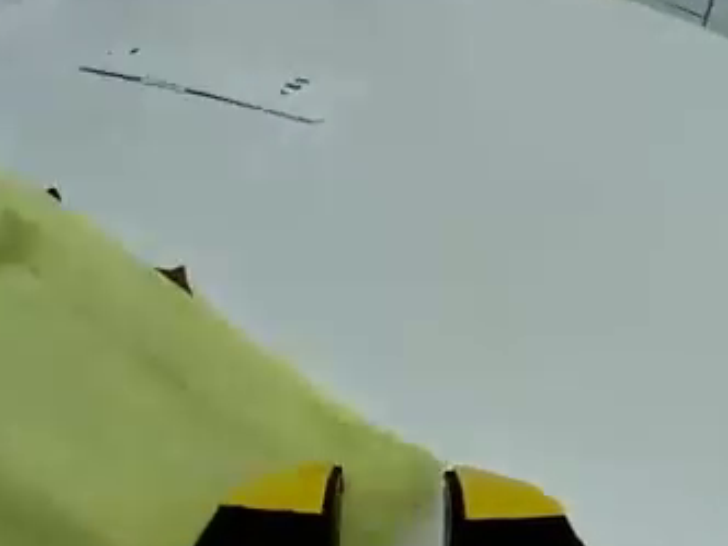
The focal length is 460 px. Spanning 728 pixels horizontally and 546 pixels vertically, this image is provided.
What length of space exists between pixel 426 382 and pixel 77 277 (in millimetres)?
151

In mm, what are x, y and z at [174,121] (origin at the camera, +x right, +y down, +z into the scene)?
(-125, -97, 272)

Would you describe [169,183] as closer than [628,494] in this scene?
No

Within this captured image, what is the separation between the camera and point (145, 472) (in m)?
0.130

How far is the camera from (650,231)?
0.670 feet

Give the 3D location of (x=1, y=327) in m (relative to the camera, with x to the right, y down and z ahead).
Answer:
(-0.169, 0.027, 0.166)

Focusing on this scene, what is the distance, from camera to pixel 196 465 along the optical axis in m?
0.126

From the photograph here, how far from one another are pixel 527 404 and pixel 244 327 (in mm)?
106

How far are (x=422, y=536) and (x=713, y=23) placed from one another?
2.106m

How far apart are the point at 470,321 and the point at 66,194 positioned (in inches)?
9.00

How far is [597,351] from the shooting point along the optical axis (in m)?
0.160

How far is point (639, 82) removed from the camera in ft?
1.085

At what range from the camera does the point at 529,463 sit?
0.133m

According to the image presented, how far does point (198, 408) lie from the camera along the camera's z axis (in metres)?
0.141

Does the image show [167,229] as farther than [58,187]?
No

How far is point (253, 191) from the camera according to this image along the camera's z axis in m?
0.222

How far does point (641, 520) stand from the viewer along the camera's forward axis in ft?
0.378

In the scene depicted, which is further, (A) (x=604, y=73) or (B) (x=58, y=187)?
(A) (x=604, y=73)

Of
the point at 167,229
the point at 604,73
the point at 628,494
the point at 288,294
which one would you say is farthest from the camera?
the point at 604,73

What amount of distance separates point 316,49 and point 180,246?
0.231 metres

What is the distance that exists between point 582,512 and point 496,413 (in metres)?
0.045

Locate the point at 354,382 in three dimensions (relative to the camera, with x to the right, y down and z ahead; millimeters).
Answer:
(-3, 37, 155)

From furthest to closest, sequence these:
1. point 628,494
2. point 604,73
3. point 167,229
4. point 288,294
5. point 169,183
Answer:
point 604,73, point 169,183, point 167,229, point 288,294, point 628,494
